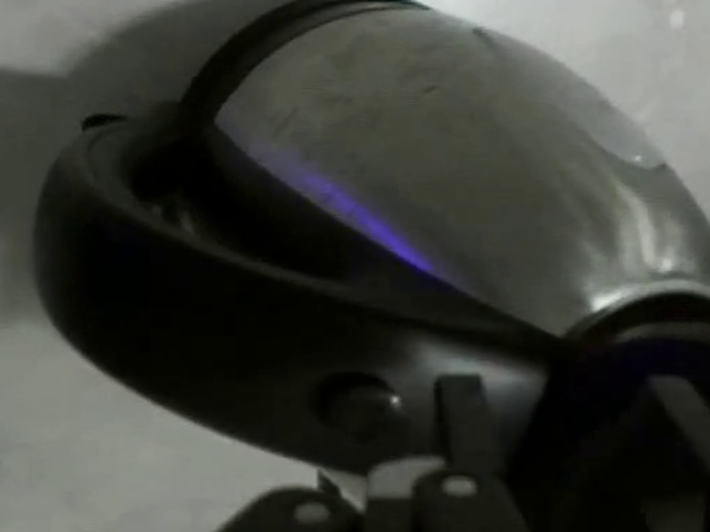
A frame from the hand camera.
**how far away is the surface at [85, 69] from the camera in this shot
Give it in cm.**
Roughly 39.1 centimetres from the viewpoint.

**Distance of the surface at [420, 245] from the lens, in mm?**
That's 255 millimetres.

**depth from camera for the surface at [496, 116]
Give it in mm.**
I'd say 282 millimetres.

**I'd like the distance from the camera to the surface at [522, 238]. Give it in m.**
It's 0.248 metres away.

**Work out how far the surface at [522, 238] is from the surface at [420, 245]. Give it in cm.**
Roughly 2.6 centimetres in a straight line.

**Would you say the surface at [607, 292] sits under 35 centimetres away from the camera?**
Yes

